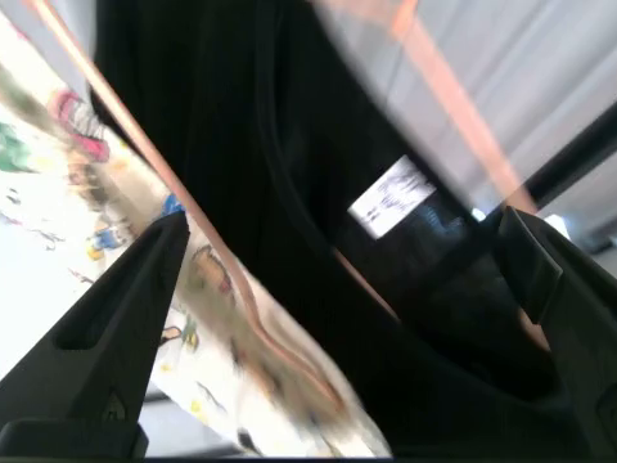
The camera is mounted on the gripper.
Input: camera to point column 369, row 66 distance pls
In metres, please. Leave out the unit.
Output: 0.871
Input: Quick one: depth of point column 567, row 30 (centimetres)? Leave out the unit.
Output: 81.9
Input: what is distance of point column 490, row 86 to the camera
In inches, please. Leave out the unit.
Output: 37.2
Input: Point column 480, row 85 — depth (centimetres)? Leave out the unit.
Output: 94.0
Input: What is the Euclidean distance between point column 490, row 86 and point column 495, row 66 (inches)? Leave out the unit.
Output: 2.4
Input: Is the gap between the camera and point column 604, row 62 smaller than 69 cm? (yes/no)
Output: no
